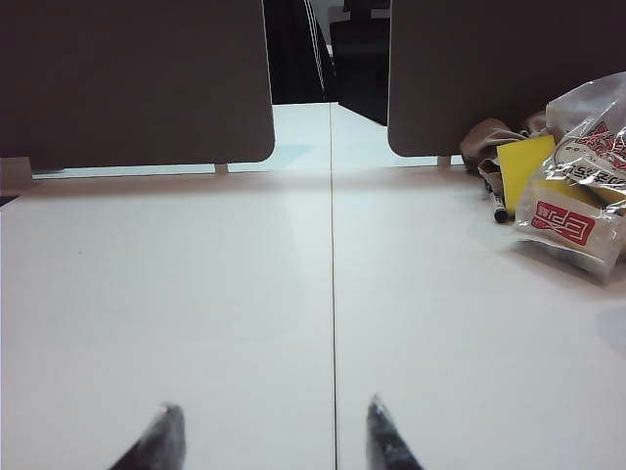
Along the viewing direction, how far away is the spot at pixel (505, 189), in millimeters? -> approx. 588 millimeters
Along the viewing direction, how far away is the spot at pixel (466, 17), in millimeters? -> approx. 675 millimeters
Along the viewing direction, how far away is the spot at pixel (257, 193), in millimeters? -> approx. 717 millimeters
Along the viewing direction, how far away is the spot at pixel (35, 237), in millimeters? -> approx. 595 millimeters
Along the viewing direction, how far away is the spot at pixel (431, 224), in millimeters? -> approx. 582 millimeters
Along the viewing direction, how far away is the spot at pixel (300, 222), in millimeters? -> approx. 604 millimeters
